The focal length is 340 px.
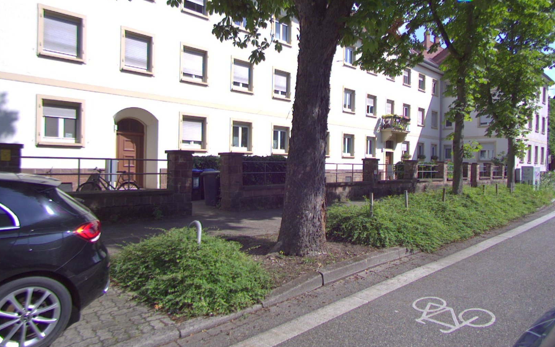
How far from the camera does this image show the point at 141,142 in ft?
47.4

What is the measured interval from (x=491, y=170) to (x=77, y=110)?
85.8 feet

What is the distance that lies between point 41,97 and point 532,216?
16.5 metres

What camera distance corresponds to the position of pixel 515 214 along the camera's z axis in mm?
10144

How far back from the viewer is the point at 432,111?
31706 millimetres

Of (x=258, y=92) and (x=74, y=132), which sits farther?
(x=258, y=92)

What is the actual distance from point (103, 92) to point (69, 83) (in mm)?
1145

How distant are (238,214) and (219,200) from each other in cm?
170

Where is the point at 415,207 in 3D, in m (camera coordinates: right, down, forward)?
(3.27, 0.77, 8.21)

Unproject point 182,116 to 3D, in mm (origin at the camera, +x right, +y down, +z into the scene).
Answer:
(-4254, -2438, 14877)

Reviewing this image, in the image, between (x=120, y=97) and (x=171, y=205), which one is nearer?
(x=171, y=205)

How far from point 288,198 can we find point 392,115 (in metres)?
24.0

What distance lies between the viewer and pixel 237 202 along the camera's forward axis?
9.63 meters

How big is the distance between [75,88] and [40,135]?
6.50 ft

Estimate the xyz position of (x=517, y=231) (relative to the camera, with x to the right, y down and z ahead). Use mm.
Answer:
(5717, 1312, 8356)

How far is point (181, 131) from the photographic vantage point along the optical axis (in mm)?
14910

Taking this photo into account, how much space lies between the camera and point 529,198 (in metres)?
12.7

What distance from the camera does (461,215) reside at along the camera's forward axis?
850 centimetres

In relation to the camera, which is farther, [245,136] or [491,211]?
[245,136]

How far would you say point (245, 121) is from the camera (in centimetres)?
1739

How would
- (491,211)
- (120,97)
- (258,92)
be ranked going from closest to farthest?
(491,211) → (120,97) → (258,92)

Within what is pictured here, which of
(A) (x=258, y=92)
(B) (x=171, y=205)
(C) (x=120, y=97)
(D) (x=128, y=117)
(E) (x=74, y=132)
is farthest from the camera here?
(A) (x=258, y=92)

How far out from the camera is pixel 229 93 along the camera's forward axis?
16.5 metres
